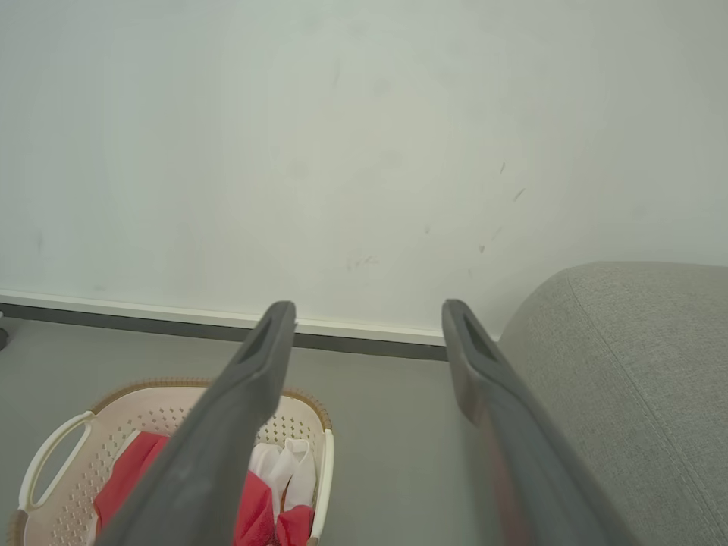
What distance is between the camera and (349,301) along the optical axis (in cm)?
63.9

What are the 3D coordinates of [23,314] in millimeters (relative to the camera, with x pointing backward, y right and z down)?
(-726, -662, 80)

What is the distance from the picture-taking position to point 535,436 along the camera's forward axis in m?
0.066

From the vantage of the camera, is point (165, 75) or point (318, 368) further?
point (318, 368)

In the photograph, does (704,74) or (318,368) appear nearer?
(704,74)

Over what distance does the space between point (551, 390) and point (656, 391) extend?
0.098 m

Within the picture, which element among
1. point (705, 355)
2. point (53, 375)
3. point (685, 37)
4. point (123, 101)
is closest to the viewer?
point (705, 355)

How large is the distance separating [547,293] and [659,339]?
13.4 centimetres

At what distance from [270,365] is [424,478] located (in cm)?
49.5

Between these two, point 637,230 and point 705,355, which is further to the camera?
point 637,230

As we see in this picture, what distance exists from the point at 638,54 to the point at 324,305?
547 mm

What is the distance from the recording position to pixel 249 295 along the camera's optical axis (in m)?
0.655

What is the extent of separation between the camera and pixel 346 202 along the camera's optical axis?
0.550 meters

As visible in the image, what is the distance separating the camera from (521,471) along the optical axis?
0.062 metres

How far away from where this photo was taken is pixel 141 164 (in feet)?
1.824

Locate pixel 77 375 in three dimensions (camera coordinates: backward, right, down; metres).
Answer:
(-0.629, -0.486, 0.174)

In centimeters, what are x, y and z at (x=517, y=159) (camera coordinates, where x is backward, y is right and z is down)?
(-49.5, 20.5, -15.1)

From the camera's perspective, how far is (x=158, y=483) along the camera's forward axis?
0.061 metres

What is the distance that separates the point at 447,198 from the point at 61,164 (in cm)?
57.0

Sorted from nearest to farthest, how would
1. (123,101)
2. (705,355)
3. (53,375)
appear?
1. (705,355)
2. (123,101)
3. (53,375)

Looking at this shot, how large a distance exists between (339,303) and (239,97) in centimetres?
33.4

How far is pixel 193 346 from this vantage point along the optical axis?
0.695 metres

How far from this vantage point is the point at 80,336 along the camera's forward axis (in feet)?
2.309
